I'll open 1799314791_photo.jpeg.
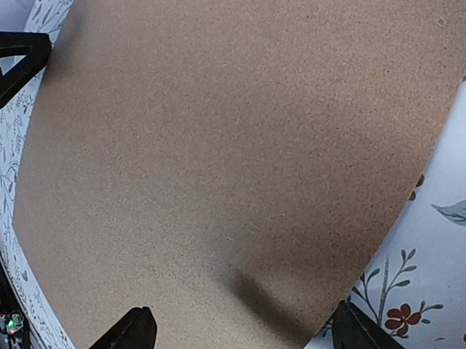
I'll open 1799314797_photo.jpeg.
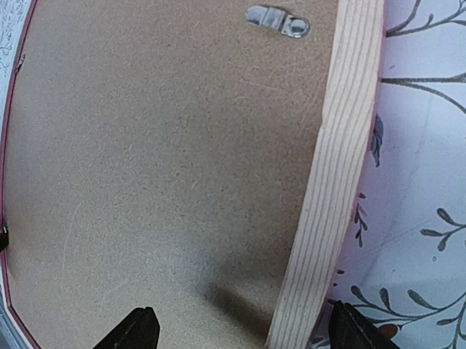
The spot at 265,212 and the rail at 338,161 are 0.032 m apart.
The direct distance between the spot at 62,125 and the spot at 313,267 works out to 0.174 m.
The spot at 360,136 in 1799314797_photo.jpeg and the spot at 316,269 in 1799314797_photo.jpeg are 0.045 m apart.
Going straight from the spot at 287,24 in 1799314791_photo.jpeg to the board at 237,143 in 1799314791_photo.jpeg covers 0.056 m.
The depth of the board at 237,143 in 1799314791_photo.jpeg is 0.119 m.
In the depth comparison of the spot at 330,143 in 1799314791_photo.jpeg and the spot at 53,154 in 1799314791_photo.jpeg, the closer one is the spot at 330,143 in 1799314791_photo.jpeg.
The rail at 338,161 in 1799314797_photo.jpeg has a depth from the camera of 0.088 m.
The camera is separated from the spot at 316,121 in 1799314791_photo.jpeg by 0.103 m.
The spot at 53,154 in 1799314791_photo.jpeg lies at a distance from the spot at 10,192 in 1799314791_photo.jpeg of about 0.156 m.
